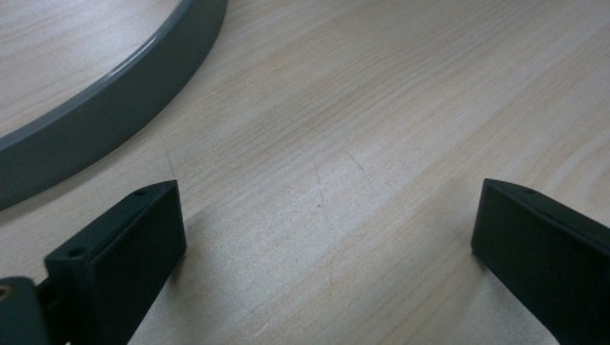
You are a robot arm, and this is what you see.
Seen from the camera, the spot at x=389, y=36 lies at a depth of 0.14 m.
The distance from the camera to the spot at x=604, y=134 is 0.12 m.
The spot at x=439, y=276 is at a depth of 0.09 m.
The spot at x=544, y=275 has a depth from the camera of 0.07 m.
